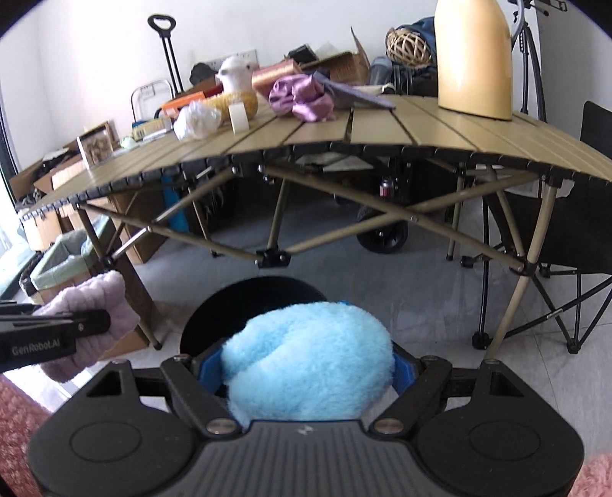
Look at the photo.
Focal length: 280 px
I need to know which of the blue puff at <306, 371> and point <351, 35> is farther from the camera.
point <351, 35>
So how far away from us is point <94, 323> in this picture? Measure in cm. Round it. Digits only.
16
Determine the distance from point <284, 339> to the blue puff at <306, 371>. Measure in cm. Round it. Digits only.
2
